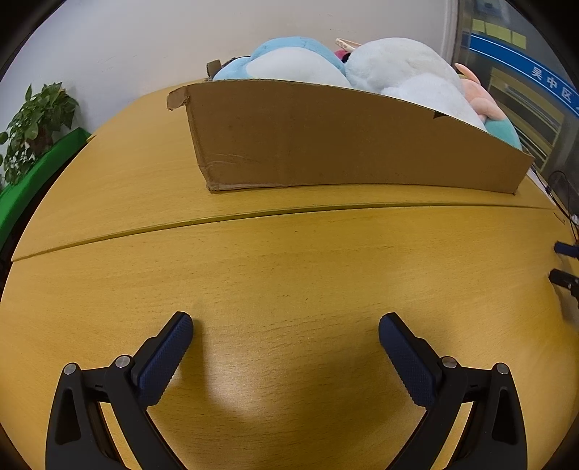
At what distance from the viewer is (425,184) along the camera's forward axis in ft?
0.60

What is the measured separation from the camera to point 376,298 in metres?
0.12

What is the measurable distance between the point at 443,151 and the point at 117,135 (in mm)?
521

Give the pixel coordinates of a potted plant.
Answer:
(35, 123)

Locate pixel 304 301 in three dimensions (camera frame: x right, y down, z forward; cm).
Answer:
(1.0, 2.9, 11.9)

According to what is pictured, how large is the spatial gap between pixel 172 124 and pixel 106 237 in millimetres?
237

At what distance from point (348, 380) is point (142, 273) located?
139 mm

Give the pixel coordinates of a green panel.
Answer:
(32, 180)

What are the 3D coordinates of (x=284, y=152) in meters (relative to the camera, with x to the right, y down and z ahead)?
(-0.001, -0.066, 0.143)

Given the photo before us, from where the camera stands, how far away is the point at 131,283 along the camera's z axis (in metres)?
0.12

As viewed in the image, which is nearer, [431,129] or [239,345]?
[239,345]

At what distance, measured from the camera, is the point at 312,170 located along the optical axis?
16.0 cm

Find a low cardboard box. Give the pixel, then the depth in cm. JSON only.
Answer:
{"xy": [325, 144], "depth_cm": 14.0}

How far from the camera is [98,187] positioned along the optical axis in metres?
0.19

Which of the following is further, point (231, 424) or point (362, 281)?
point (362, 281)

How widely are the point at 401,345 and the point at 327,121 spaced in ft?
0.43

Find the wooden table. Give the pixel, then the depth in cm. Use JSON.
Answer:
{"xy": [289, 274], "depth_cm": 12.9}

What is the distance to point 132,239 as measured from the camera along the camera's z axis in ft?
0.47

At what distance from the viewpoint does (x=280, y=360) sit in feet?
0.33

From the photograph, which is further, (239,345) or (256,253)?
(256,253)

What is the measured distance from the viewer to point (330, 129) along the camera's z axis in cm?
12.9
